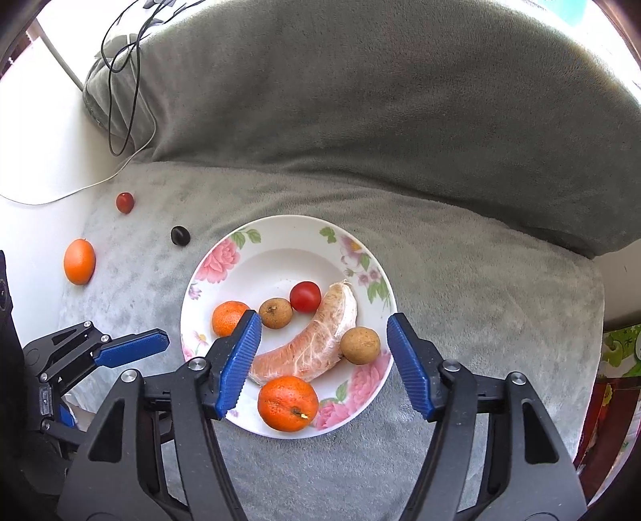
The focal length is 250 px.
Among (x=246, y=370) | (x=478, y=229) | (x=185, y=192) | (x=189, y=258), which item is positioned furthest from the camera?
(x=185, y=192)

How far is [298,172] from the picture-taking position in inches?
10.67

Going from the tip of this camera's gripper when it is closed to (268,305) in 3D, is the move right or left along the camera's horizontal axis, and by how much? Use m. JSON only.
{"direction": "left", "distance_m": 0.043}

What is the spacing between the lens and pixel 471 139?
0.490 feet

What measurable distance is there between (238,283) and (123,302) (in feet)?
0.633

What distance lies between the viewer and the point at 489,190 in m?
0.183

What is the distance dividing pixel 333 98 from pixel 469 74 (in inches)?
4.27

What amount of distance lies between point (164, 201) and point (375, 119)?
282 mm

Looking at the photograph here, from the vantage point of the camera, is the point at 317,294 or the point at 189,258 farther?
the point at 189,258

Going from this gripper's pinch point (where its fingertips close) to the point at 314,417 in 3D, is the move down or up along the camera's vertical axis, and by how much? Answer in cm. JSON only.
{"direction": "down", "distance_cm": 7.4}

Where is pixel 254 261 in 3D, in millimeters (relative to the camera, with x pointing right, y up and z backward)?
(-60, -7, -212)

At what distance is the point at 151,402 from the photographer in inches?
2.21

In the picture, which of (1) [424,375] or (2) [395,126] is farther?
(2) [395,126]

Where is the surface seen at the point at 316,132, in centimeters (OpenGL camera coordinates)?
(-0.5, 11.5, -21.6)

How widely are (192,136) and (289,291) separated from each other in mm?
241

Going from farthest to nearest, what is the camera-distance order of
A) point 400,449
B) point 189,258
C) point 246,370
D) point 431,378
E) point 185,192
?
point 185,192 > point 189,258 > point 400,449 > point 246,370 > point 431,378

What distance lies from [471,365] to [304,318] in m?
0.149

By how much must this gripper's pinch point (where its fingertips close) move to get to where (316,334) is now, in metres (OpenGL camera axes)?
(-0.005, -0.023, -0.044)

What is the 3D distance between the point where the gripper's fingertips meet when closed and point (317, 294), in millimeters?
59

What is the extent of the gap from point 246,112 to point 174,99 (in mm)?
103

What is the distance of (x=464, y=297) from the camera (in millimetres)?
183

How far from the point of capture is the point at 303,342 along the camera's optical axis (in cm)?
17.7

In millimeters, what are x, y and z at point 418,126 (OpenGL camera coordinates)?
(74, 99, -163)

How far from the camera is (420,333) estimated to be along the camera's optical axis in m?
0.181

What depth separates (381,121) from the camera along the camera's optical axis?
174mm

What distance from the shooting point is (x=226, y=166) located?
0.299 meters

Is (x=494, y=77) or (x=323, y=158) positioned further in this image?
(x=323, y=158)
